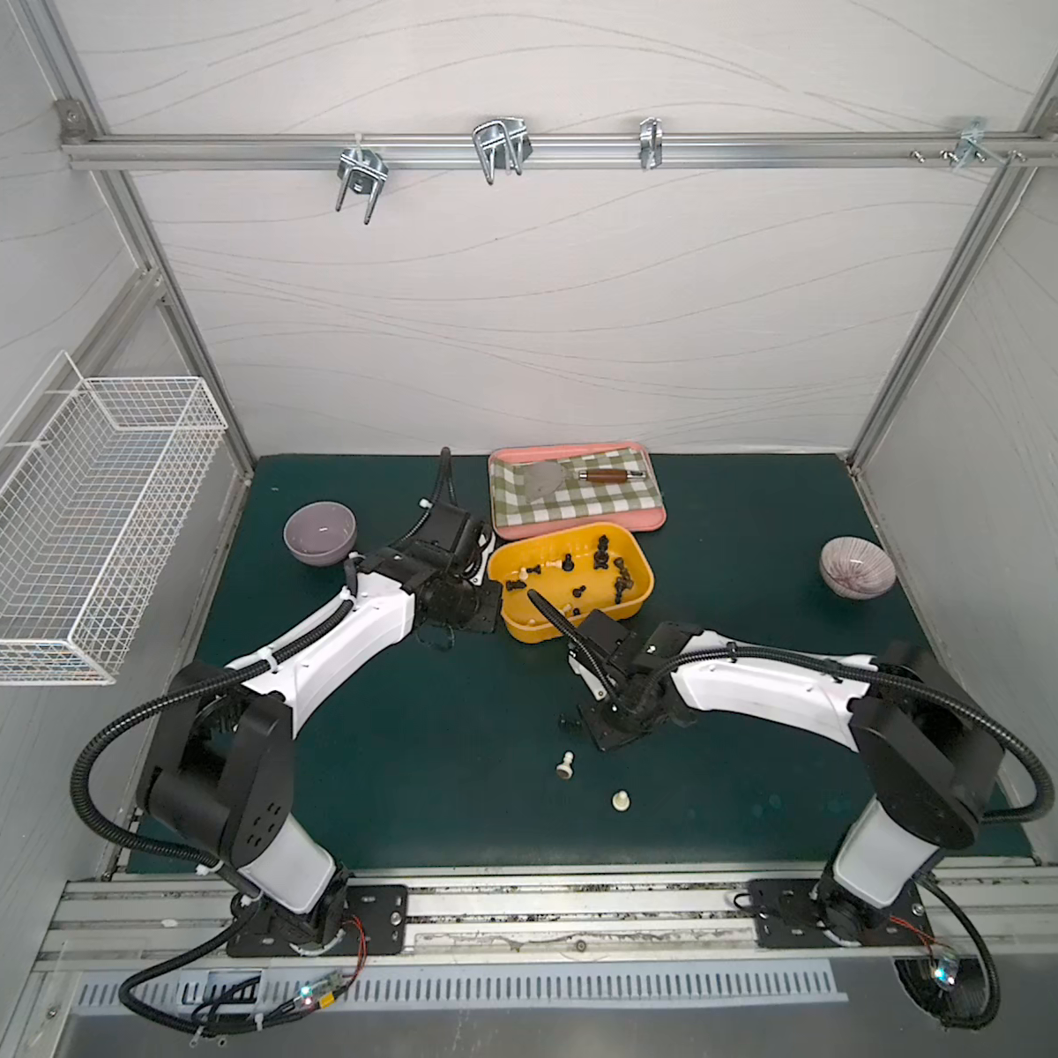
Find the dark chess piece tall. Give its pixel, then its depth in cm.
(623, 580), 105.1 cm
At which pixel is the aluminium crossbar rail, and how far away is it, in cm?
(81, 151), 78.1 cm
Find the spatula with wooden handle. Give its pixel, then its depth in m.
(540, 478), 1.192 m
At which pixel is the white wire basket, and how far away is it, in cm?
(44, 559), 69.6 cm
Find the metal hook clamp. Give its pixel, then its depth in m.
(651, 150), 0.791 m
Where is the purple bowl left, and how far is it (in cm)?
(322, 532), 107.8 cm
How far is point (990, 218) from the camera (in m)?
0.894
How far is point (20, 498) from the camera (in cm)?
67.4
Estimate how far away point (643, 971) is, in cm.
72.5
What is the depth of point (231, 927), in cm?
60.6
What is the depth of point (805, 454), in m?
1.263
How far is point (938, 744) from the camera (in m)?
0.491
